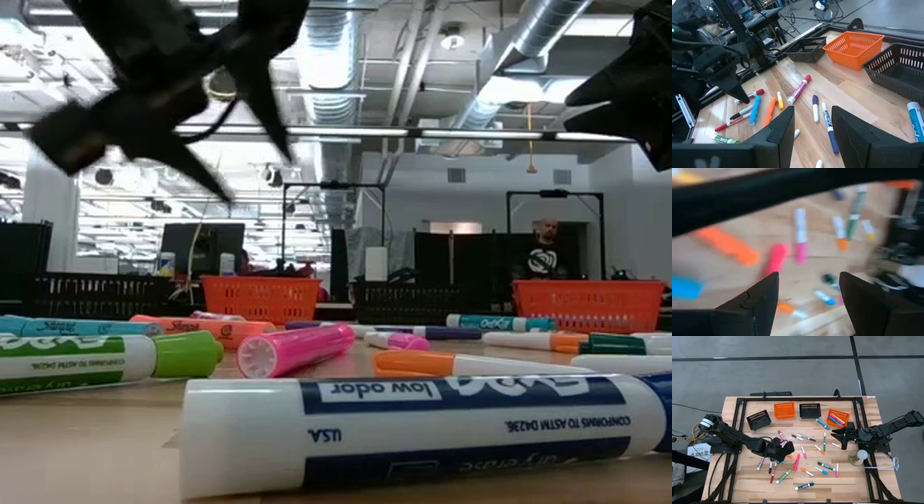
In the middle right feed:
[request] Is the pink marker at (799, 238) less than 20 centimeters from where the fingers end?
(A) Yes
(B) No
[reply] (A) Yes
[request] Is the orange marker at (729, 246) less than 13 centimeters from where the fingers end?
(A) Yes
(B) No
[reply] (A) Yes
